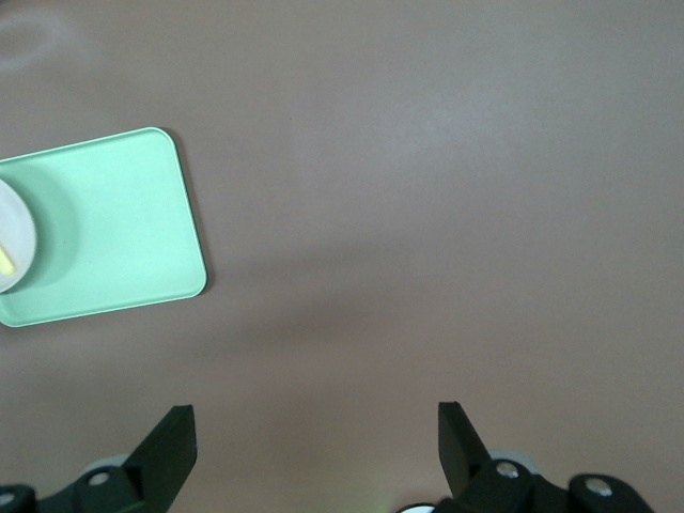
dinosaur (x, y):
No dinosaur in this image
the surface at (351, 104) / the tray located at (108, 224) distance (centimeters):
42.3
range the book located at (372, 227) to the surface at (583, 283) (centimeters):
No book visible
